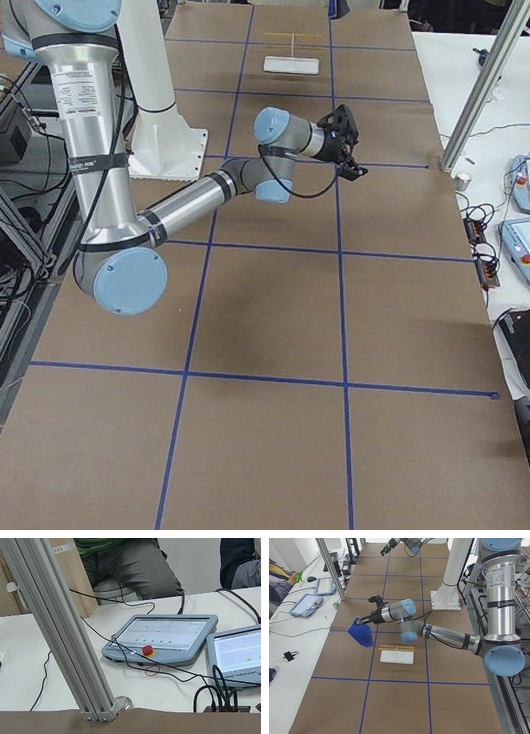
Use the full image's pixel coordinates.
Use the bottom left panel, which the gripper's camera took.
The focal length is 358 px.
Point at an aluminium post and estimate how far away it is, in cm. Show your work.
Pixel: (50, 614)
Edge pixels: (28, 607), (67, 588)
Size in pixels = √((67 - 28)² + (607 - 588)²) = 43 px
True size ≈ 6.8 cm
Distance = focal length · true size / size in pixels = 358 · 6.8 / 43 = 56.6 cm
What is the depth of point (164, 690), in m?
0.868
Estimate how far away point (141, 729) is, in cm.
62.7
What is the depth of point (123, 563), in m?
1.511
